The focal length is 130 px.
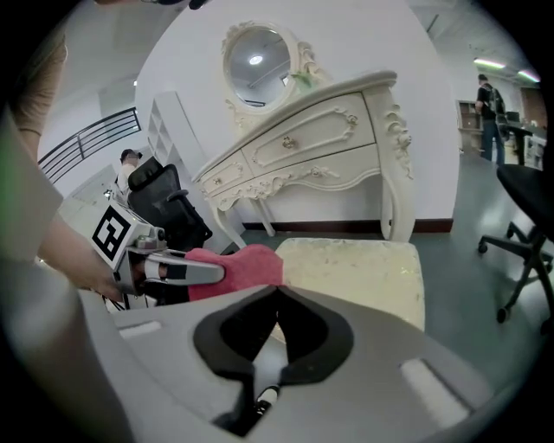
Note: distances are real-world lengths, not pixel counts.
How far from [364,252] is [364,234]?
28.22 inches

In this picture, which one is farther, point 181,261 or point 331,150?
point 331,150

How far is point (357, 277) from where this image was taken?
20.2cm

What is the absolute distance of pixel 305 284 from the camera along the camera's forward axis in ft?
0.78

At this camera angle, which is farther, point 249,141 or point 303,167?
point 249,141

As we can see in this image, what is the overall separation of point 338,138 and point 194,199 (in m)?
1.50

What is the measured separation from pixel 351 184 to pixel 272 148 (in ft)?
0.85

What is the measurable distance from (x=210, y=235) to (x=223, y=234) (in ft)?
1.90

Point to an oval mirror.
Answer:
(257,58)

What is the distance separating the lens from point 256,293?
92 mm

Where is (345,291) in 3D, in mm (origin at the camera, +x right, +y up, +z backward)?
(115, -120, -192)

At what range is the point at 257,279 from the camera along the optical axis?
7.97 inches

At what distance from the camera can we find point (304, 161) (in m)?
0.35

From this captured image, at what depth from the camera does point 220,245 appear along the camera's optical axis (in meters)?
1.44

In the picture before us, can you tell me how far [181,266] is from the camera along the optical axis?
0.14 meters

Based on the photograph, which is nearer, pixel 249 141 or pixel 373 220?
pixel 249 141

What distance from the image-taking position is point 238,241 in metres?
0.95

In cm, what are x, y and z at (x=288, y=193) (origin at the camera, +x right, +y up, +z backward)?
(8.2, 21.3, -100.7)

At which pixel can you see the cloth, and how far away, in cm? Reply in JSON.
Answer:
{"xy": [246, 265], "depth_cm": 20.1}
